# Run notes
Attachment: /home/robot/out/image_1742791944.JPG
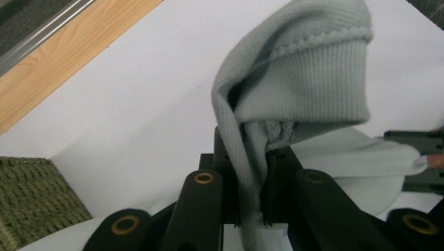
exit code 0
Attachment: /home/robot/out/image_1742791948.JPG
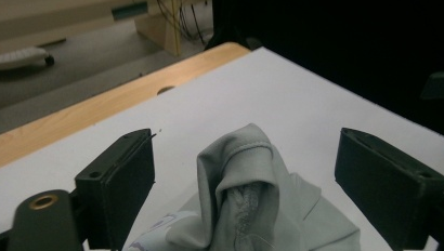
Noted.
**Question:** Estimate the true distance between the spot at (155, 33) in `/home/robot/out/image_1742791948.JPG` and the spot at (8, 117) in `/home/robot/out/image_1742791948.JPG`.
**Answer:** I get 98.4cm.

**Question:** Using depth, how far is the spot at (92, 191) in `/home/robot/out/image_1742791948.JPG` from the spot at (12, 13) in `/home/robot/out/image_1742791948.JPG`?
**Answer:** Just about 129.8cm.

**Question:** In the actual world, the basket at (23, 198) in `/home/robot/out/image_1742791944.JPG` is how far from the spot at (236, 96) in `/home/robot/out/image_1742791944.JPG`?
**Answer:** approx 29.1cm

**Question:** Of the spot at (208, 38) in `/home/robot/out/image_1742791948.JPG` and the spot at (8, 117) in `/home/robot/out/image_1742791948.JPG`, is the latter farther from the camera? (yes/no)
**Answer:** no

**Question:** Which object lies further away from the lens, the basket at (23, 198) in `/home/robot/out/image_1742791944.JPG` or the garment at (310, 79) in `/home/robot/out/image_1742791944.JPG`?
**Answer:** The basket is further.

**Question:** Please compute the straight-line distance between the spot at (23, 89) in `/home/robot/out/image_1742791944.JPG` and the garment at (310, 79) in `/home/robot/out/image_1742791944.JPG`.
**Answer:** Around 46.1cm, point to point.

